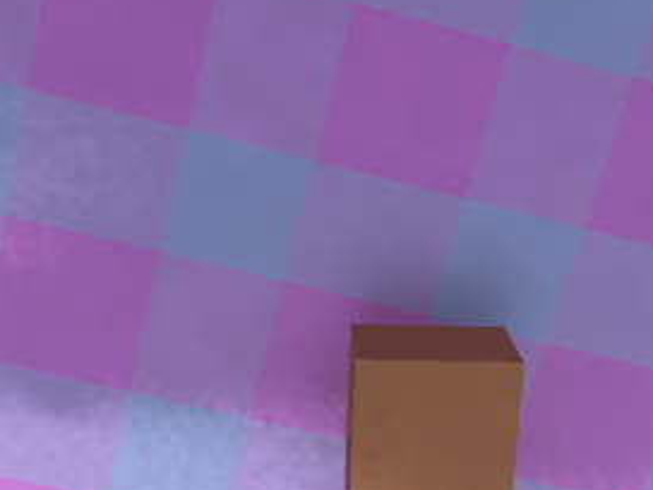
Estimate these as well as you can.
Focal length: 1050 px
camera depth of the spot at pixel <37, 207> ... 15.9 centimetres
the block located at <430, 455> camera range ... 15.4 centimetres
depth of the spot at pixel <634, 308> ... 16.6 centimetres
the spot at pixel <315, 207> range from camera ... 16.0 centimetres
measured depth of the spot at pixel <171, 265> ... 16.2 centimetres
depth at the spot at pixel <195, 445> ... 16.9 centimetres
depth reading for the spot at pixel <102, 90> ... 15.5 centimetres
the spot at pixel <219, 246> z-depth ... 16.1 centimetres
